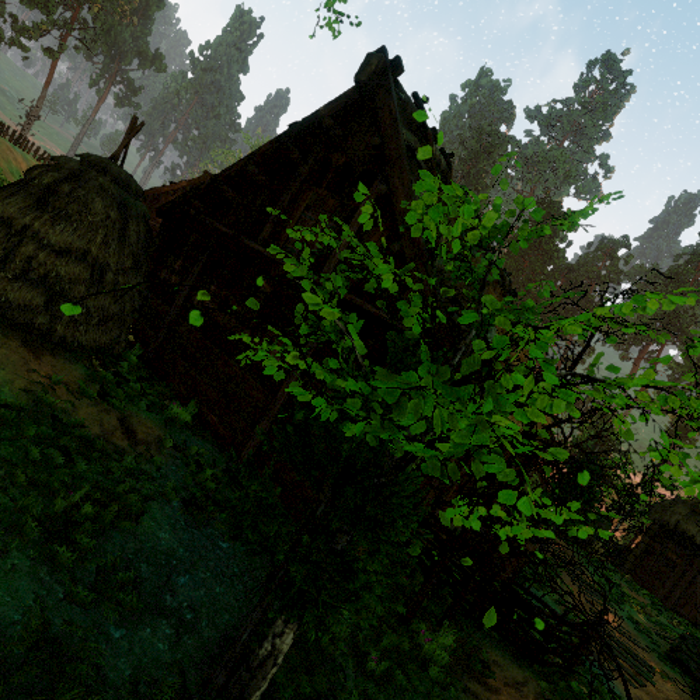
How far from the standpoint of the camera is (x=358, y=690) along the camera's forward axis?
488 centimetres

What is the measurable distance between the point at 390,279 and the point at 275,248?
1.42 m

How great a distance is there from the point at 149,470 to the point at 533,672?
669 cm

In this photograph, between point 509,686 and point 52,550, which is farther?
point 509,686

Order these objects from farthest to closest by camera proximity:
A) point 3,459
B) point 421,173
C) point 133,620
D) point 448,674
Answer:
point 448,674
point 3,459
point 133,620
point 421,173

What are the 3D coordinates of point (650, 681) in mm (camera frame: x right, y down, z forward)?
(6612, 7364, 10499)

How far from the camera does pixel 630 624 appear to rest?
562 inches

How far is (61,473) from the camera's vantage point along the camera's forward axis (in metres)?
4.98

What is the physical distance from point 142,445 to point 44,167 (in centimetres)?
498

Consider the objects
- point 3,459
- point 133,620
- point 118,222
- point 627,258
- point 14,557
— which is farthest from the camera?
point 627,258

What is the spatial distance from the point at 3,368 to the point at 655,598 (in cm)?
2550

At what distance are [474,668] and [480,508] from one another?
12.2 feet

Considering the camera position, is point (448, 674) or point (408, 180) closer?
point (448, 674)

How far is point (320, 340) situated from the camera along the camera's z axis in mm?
5162

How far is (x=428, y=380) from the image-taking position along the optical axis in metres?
2.70

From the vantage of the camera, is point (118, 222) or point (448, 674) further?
point (118, 222)

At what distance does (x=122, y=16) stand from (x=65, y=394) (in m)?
80.3

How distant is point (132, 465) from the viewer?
19.5 ft

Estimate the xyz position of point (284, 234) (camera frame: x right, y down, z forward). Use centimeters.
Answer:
(-146, -248, 962)

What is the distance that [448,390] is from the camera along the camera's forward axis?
2138 millimetres

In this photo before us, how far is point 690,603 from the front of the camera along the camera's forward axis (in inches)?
803

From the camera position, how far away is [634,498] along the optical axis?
2357 cm

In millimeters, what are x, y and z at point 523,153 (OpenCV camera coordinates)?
(26191, -30053, 71655)
